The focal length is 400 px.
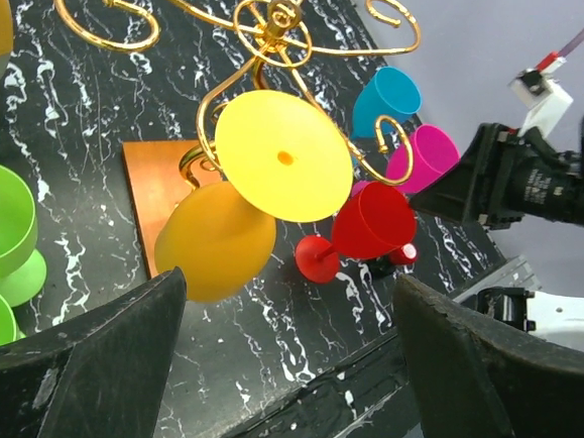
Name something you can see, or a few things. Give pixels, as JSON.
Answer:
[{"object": "hanging yellow glass", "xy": [278, 153]}]

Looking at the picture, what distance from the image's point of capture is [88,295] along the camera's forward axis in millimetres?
437

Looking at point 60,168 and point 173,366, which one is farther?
point 60,168

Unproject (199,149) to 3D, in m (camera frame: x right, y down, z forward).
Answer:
(-0.087, -0.065, 0.374)

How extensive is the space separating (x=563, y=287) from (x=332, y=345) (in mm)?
523

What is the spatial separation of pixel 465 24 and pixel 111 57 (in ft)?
2.123

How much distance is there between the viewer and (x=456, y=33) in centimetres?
78.9

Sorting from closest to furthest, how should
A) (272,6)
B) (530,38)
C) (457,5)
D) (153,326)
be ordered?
(153,326)
(272,6)
(530,38)
(457,5)

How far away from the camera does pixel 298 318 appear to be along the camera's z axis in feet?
1.767

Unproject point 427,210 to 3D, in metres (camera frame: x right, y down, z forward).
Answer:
(0.147, -0.009, 0.431)

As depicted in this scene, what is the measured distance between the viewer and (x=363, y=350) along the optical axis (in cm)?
56.4

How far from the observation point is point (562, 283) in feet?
2.417

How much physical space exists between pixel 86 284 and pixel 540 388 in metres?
0.470

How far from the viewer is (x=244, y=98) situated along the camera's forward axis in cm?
19.8

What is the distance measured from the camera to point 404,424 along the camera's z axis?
1.785 feet

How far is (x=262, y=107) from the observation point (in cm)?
20.2

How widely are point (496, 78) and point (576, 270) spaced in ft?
1.288

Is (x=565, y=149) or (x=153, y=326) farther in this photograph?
(x=565, y=149)
